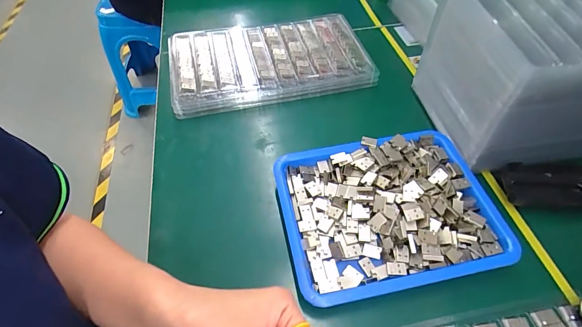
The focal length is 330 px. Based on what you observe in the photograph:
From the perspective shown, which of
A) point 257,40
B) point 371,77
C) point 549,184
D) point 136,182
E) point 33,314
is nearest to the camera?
point 33,314

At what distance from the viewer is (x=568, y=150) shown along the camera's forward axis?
379 millimetres

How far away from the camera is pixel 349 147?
0.397 metres

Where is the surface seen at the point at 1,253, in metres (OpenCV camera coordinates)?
(-0.183, 0.057, 0.212)

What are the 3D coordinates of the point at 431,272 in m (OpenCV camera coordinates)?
(0.128, 0.099, 0.304)

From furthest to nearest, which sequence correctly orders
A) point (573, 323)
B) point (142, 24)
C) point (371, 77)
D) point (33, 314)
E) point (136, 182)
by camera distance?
point (136, 182), point (142, 24), point (371, 77), point (573, 323), point (33, 314)

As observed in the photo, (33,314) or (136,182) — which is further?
(136,182)

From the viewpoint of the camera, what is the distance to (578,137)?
365 mm

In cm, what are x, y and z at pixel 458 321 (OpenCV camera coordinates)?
(15.0, 14.2, 29.9)

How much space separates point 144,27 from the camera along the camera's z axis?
1.226 meters

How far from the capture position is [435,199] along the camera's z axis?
34.4cm

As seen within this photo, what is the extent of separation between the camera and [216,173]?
0.408 meters

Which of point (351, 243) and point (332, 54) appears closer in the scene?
point (351, 243)

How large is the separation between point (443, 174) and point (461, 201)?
0.110 feet

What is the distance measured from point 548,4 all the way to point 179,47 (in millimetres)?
588

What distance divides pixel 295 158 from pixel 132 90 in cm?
134.9

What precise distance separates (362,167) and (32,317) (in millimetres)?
309

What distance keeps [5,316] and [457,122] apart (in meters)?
0.432

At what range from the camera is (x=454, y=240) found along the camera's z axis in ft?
1.065

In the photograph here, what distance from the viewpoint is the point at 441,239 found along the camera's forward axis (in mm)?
324

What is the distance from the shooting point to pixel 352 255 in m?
0.332

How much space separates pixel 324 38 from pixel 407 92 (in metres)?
0.156

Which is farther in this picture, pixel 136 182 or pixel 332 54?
pixel 136 182
